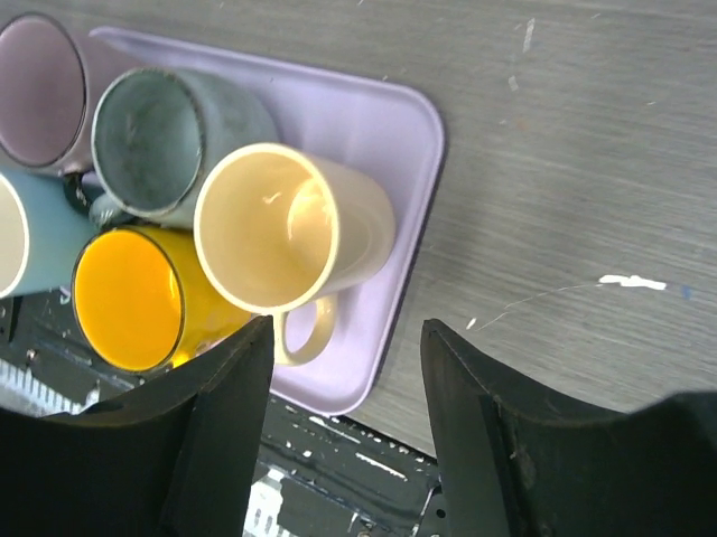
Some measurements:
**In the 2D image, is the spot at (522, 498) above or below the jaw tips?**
In the 2D image, the spot at (522, 498) is below the jaw tips.

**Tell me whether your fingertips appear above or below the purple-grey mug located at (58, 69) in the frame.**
In the frame, the fingertips are below the purple-grey mug located at (58, 69).

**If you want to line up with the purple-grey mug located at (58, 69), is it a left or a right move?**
Relative to the end effector, the purple-grey mug located at (58, 69) falls on the left.

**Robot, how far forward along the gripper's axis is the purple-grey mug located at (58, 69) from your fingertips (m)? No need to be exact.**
In the pointing direction, the distance still to close between the jaws and the purple-grey mug located at (58, 69) is 0.21 m.

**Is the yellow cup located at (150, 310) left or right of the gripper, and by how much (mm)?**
I need to move sideways to line up with the yellow cup located at (150, 310), and the move is 135 mm to the left.

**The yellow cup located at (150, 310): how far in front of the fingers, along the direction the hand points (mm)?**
The remaining forward travel before the fingers are even with the yellow cup located at (150, 310) is 89 mm.

